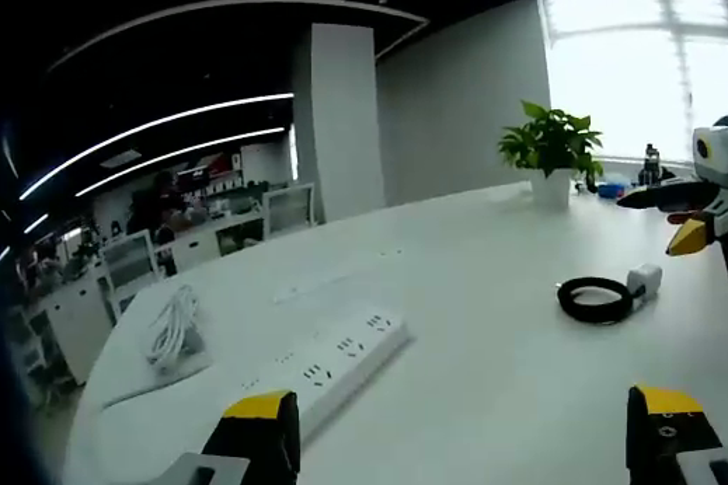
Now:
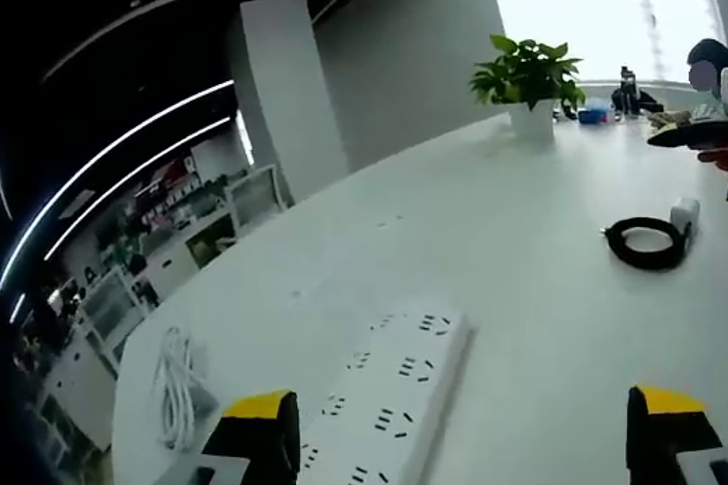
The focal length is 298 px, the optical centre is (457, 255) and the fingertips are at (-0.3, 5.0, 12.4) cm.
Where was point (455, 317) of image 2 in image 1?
[396, 322]
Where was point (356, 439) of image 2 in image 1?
[290, 379]
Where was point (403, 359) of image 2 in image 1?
[344, 338]
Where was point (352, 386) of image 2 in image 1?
[301, 348]
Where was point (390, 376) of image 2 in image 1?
[330, 347]
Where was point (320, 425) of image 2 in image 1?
[267, 366]
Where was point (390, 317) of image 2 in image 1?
[351, 313]
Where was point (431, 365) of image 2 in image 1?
[362, 348]
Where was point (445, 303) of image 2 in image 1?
[398, 313]
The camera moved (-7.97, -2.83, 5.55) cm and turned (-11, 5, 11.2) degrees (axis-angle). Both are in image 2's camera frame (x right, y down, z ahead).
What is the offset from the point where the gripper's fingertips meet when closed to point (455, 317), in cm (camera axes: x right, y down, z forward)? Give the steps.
Same point in image 1: (396, 322)
Lens distortion: small
With the camera's turn undone = (396, 322) rotated by (11, -5, -11.2) degrees = (379, 278)
Shift in x = 379 - 455 = -76 px
Pixels from centre = 379 - 457 = -78 px
Depth = (focal length * move right - pixels from centre * move ahead) / shift = (298 * (-7.97) - (-78) * 5.55) / (-76) = (-2375.06 - (-432.9)) / (-76) = -1942.16 / (-76) = 25.6 cm
Right of the camera = (x - centre x) * depth / focal length = (455 - 457) * 25.6 / 298 = -0.2 cm
Down from the camera = (y - centre y) * depth / focal length = (317 - 255) * 25.6 / 298 = 5.3 cm
Offset = (right, down, depth) - fingertips = (-0.2, 5.3, 25.6) - (-0.3, 5.0, 12.4) = (0.1, 0.3, 13.2) cm
Between the fingers? no
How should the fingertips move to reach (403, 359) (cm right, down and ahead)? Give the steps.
Same point in image 1: (344, 338)
Lens distortion: too large to triangulate
Depth by eye: about 22.6 cm
Right of the camera: about -4.3 cm
Down from the camera: about 8.3 cm
Offset = (right, down, depth) - fingertips = (-4.3, 8.3, 22.6) - (-0.3, 5.0, 12.4) = (-4.0, 3.3, 10.2) cm
Between the fingers? no
